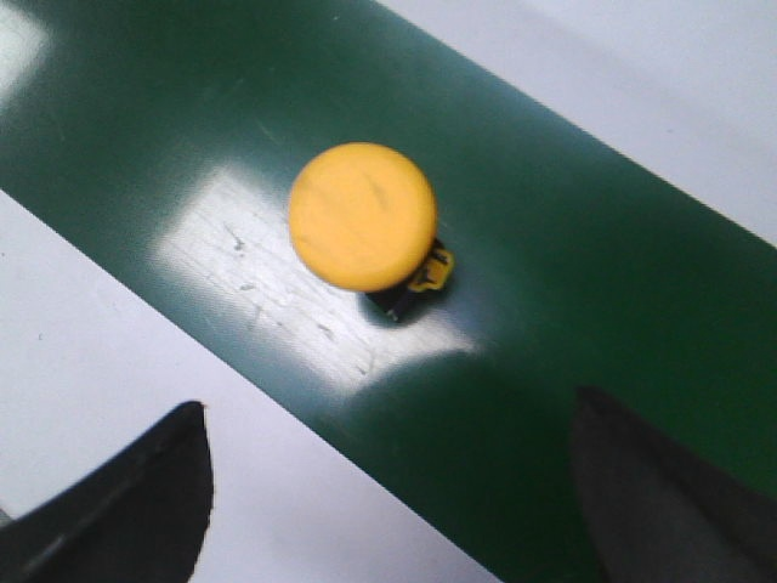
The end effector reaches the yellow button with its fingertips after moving 0.7 cm to the left, 4.6 cm up and 0.2 cm back.
